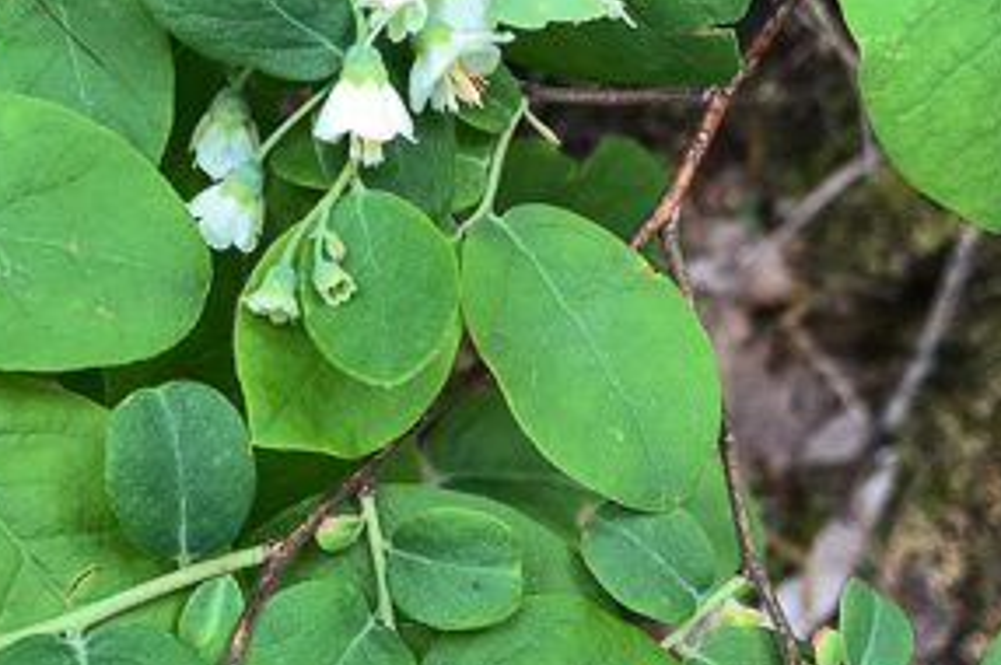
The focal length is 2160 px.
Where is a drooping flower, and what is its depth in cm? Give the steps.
Position in the image: (365, 106)
Edge pixels: (362, 43), (369, 166)
Size in the image = √((369 - 362)² + (166 - 43)²) = 123 px
Physical size ≈ 1.3 cm
Depth = focal length · physical size / size in the image = 2160 · 1.3 / 123 = 22.8 cm
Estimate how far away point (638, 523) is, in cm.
24.8
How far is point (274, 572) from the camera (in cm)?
24.0
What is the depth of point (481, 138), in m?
0.257
